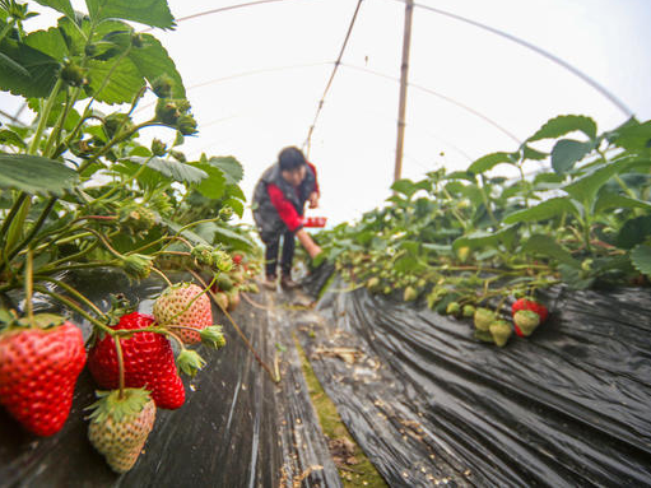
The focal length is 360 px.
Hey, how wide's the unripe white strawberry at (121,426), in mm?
Roughly 24mm.
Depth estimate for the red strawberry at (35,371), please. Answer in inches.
5in from the camera.
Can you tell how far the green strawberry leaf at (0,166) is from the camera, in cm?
Somewhere near 14cm.
